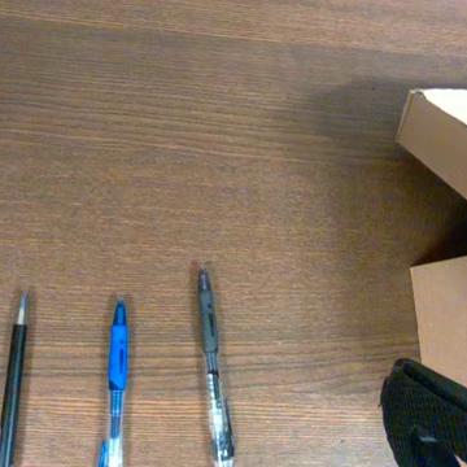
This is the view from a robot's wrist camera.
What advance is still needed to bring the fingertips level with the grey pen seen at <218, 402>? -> 131 millimetres.
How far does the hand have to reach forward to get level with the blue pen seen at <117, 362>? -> Around 138 millimetres to go.
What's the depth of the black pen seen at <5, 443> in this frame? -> Maybe 262 millimetres.
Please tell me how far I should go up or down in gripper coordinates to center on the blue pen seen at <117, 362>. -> The up/down offset of the blue pen seen at <117, 362> from the tool axis, in the gripper frame, is 123 millimetres down.
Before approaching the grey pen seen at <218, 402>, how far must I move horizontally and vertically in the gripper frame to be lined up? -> The in-plane displacement from the gripper axis to the grey pen seen at <218, 402> amounts to 21 millimetres to the right and 151 millimetres down.
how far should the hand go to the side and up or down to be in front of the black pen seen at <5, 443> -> Move the gripper 113 millimetres to the left and 161 millimetres down.
